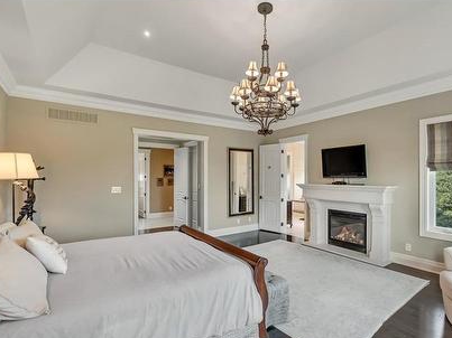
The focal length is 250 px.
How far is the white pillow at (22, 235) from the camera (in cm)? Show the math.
Endpoints: (13, 241), (36, 224)
True span: about 23.3 cm
Span in the image = sqrt((36 - 13)^2 + (241 - 224)^2) = 29 px
Depth = focal length * true span / span in the image = 250 * 23.3 / 29 = 200.9 cm
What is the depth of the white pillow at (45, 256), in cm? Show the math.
Endpoints: (29, 236), (66, 273)
True span: about 37.4 cm
Span in the image = sqrt((66 - 29)^2 + (273 - 236)^2) = 52 px
Depth = focal length * true span / span in the image = 250 * 37.4 / 52 = 179.8 cm
